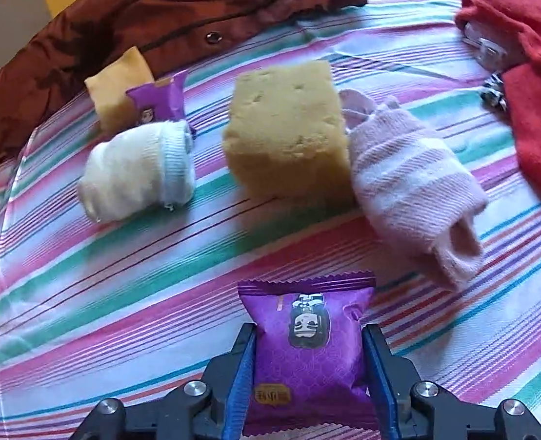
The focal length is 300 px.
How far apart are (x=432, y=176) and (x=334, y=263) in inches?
2.40

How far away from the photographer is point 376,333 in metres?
0.099

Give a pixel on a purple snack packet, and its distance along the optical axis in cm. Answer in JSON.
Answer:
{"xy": [306, 350], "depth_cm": 9.2}

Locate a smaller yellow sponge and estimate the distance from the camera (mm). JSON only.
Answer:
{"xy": [118, 89], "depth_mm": 215}

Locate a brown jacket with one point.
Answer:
(165, 8)

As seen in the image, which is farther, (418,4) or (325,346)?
(418,4)

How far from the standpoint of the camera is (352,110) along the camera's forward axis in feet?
0.482

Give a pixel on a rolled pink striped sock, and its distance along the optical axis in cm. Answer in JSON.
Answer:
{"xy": [409, 184], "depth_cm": 10.7}

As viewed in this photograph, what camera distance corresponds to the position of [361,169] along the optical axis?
12.4 centimetres

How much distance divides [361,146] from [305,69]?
67 mm

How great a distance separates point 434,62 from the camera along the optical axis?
203 millimetres

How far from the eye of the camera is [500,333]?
99mm

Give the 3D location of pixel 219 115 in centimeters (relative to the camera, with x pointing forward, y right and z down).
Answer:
(21.1, -3.9, -7.7)

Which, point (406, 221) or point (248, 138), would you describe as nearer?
point (406, 221)

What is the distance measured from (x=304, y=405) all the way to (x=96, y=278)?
0.484ft

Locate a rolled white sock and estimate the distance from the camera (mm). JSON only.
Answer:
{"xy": [138, 174], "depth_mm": 153}

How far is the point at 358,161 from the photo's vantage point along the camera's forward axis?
12.6 centimetres

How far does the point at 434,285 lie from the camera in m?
0.120

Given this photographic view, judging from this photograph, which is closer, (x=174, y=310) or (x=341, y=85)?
(x=174, y=310)

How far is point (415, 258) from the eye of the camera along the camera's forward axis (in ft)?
0.354

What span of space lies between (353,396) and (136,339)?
114mm

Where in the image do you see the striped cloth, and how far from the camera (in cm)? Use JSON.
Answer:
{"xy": [116, 325], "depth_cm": 14.6}

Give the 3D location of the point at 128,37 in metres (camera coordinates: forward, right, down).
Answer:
(0.246, -0.154, -0.193)
